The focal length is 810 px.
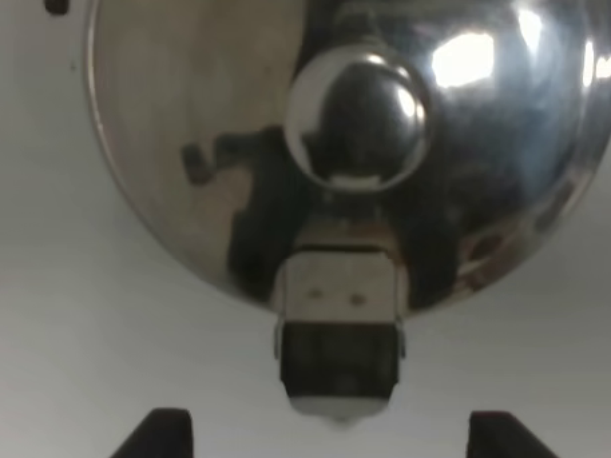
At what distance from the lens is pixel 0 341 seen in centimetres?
19.7

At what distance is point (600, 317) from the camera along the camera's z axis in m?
0.18

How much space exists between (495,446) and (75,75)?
0.12 metres

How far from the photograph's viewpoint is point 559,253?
0.18 m

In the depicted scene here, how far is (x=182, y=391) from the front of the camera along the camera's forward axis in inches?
7.78

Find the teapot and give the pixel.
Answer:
(210, 118)

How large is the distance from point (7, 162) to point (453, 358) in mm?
110

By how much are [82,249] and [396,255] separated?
9.1 centimetres

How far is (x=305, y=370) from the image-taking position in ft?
0.42

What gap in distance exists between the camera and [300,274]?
0.406ft

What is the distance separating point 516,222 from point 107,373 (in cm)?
11.7

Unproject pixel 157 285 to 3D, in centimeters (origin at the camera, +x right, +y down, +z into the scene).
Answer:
(-3.4, 1.3, 18.8)

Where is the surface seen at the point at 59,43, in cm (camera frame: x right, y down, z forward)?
(-5.2, -3.9, 17.4)

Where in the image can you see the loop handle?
[341,333]

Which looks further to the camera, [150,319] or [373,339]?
[150,319]

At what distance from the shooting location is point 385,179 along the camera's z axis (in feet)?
0.35

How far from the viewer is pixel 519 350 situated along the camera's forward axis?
186 millimetres

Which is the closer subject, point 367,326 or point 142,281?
point 367,326
